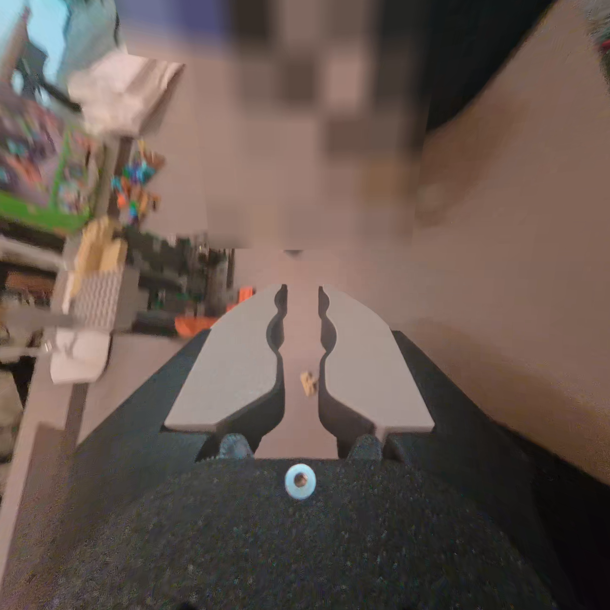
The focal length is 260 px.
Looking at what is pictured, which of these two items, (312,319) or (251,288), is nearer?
(312,319)

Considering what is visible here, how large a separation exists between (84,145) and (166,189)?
279 millimetres

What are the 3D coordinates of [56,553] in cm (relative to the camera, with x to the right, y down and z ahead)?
(-4.1, 4.1, 4.3)

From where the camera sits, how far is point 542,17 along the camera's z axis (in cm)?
18.3

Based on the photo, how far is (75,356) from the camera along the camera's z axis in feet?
1.284

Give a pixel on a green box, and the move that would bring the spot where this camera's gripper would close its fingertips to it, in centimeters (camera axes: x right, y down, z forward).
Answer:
[43, 185], offset (-43.6, -19.1, 28.3)

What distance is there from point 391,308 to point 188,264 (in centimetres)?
23.9

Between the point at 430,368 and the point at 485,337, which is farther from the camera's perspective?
the point at 485,337

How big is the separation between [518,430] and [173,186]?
452 mm

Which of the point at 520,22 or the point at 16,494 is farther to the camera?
the point at 16,494

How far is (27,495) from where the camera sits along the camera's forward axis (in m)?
0.381

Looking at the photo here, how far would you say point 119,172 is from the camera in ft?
1.535

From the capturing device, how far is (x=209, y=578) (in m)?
0.038

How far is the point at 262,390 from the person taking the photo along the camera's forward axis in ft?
0.233

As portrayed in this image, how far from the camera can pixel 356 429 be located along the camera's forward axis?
6.7cm

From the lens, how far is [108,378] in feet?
1.135

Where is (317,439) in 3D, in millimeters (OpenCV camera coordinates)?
(10, 104, 198)

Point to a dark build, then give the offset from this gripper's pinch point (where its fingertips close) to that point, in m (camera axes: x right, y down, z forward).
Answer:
(185, 280), offset (-0.140, -0.019, 0.158)

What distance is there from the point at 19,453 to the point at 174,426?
0.607 m
